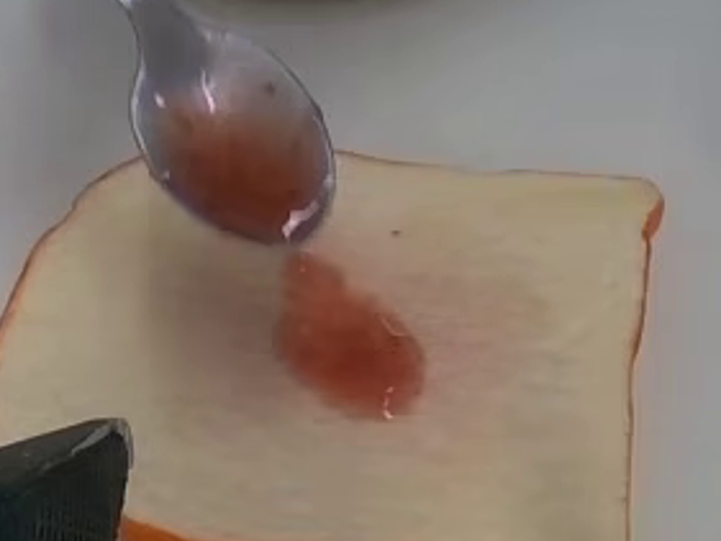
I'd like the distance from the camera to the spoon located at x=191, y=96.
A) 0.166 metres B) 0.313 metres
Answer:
A
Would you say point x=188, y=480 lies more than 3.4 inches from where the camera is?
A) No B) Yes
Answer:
B
